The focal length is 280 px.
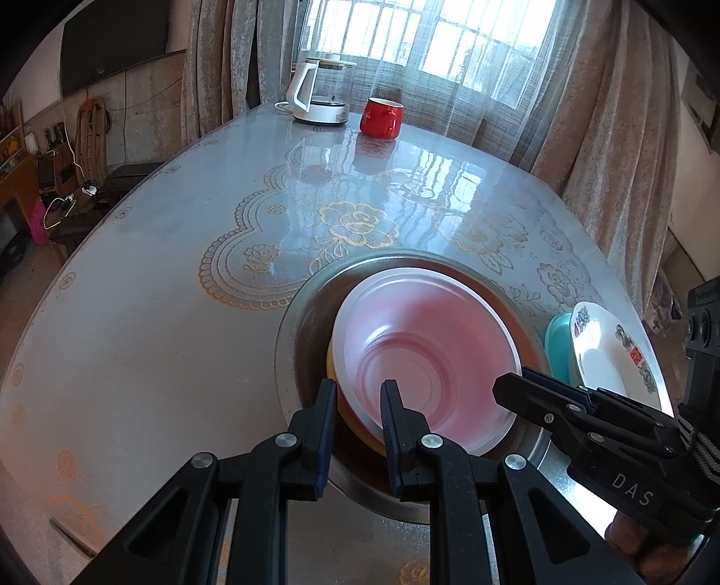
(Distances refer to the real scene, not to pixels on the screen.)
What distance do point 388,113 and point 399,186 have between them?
0.244m

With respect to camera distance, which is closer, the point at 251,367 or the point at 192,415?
the point at 192,415

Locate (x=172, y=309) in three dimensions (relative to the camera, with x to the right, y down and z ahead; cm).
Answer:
(-14.8, -0.4, 18.6)

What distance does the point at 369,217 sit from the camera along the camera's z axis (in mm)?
309

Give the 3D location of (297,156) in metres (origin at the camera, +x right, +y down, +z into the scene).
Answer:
(-0.097, -0.253, 0.385)

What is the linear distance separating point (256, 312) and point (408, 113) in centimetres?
104.2

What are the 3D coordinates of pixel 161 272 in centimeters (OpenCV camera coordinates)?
(-18.0, -3.8, 20.4)

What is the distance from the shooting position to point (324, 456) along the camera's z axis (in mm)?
79

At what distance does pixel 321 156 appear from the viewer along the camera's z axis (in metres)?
0.399

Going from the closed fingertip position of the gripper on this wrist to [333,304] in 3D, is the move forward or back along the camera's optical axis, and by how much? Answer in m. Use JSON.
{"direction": "forward", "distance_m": 0.032}

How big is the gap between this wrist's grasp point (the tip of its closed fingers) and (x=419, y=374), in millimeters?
69

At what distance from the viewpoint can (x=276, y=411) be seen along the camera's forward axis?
0.162m

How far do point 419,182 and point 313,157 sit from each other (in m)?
0.176

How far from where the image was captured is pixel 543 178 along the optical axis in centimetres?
81.2

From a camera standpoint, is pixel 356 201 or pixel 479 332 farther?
pixel 356 201

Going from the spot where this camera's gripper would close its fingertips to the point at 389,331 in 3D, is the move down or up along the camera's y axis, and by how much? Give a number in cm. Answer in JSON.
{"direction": "up", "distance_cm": 2.3}

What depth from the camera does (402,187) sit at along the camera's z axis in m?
0.379

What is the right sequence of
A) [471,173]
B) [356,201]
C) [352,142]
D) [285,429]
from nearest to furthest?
[285,429], [356,201], [352,142], [471,173]

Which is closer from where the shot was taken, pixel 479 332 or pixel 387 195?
pixel 479 332

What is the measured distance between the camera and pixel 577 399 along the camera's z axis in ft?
0.373

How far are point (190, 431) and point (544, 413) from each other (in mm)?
199

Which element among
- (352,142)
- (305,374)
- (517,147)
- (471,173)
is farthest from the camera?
(517,147)

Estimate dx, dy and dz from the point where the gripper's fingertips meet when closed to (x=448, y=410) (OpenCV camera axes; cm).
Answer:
(6.0, 2.9, 3.7)

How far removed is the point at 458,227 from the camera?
0.343m

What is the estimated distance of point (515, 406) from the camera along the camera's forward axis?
0.402ft

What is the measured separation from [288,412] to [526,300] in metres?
0.289

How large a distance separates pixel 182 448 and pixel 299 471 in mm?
115
